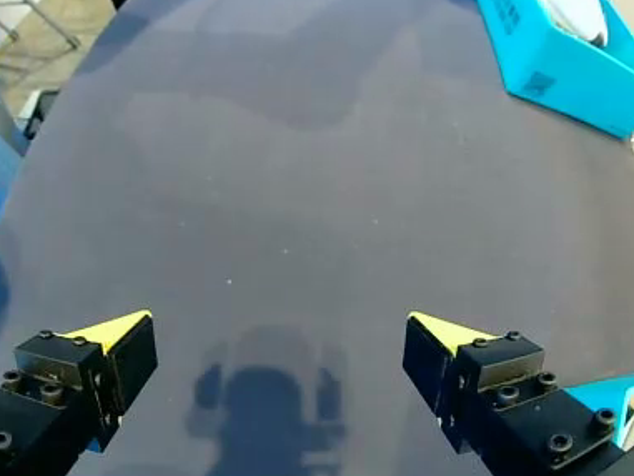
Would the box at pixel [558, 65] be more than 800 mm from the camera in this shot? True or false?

False.

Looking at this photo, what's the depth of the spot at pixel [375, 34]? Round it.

Somewhere near 45 cm.

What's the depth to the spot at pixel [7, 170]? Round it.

Roughly 52 cm from the viewpoint.

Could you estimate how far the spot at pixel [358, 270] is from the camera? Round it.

34 cm or so.

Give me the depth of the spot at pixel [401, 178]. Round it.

Around 37 cm.

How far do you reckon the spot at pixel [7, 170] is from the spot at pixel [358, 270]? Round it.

That's roughly 74 cm.

